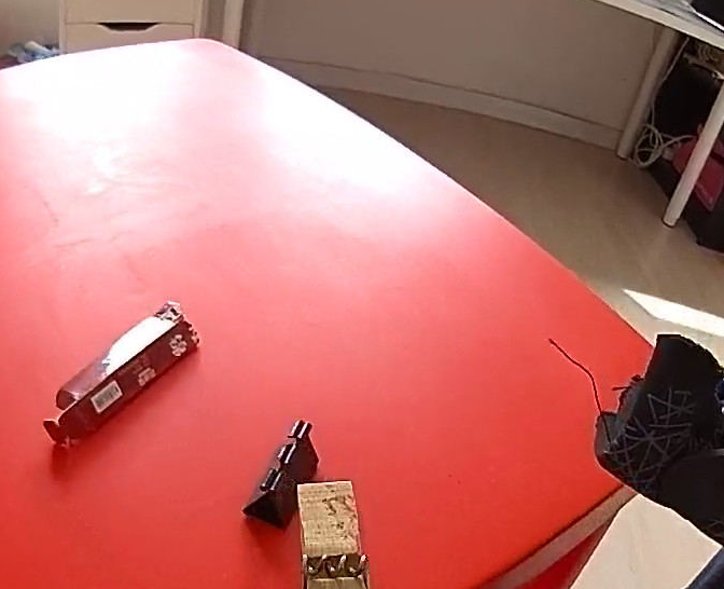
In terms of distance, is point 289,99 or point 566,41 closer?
point 289,99

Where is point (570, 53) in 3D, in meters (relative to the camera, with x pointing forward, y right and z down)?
(2.025, 0.669, -0.825)

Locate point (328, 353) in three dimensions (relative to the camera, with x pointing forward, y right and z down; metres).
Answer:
(0.349, -0.018, 0.031)

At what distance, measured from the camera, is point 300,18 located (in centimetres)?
199.2

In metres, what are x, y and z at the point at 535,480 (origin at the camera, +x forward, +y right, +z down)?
(0.301, 0.084, 0.086)

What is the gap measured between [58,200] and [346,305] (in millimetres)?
230

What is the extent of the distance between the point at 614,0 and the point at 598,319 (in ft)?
4.301

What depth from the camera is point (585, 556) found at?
18.05 inches

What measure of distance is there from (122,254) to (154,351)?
111 millimetres

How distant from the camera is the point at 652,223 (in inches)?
70.32

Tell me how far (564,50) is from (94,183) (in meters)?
1.920

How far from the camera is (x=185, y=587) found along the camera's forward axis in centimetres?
22.6

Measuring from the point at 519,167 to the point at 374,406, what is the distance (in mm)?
1668

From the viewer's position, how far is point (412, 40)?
2.033 meters

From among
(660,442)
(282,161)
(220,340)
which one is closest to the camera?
(660,442)

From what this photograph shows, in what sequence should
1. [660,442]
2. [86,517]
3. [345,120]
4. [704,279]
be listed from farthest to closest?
[704,279] > [345,120] > [86,517] > [660,442]

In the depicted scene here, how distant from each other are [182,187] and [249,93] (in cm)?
21.7

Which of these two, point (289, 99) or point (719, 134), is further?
point (719, 134)

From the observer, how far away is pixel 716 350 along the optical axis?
1342mm

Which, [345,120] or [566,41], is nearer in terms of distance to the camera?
[345,120]

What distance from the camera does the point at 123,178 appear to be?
18.72 inches

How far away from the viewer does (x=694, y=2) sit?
1860 mm

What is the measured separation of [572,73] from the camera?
2069mm
